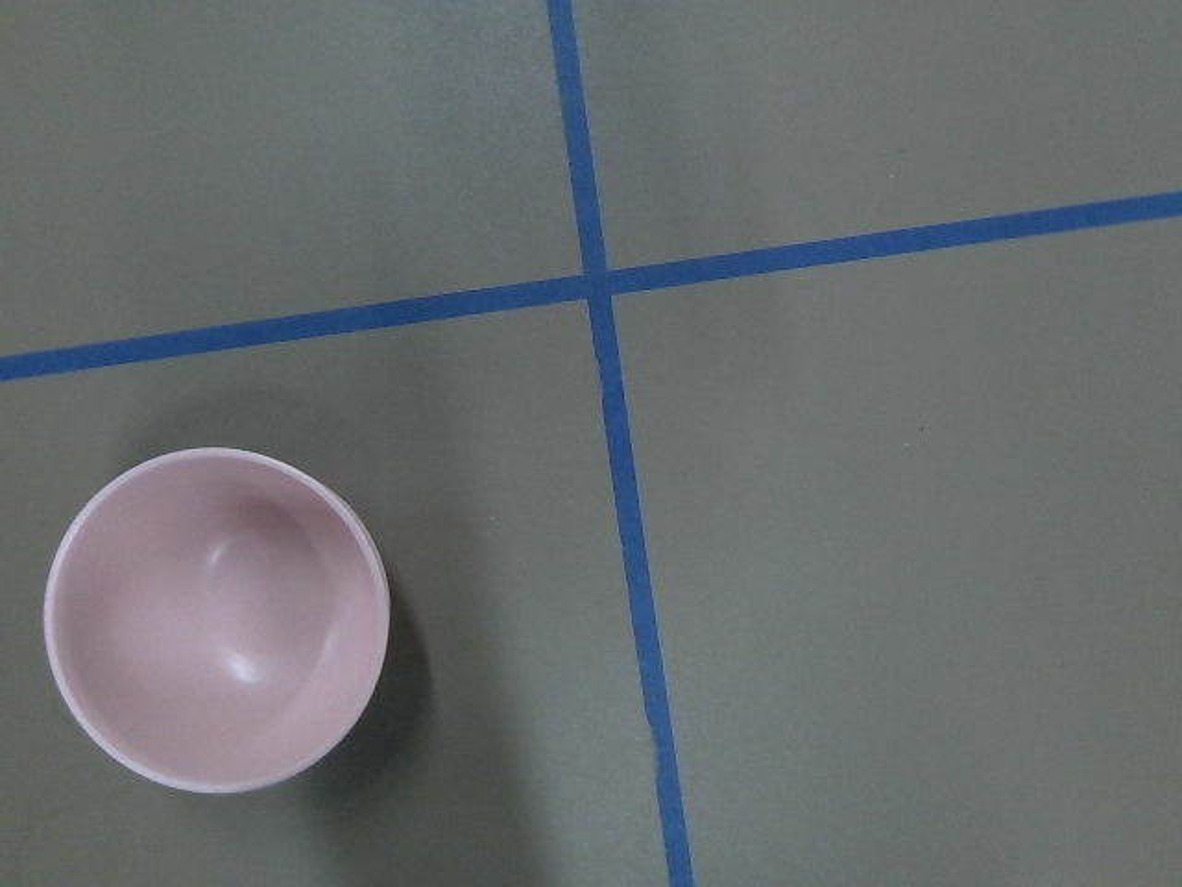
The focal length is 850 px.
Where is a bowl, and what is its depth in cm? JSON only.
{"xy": [218, 595], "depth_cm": 35.0}
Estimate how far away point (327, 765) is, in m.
0.360
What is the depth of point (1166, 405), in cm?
35.8
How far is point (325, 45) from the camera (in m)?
0.357
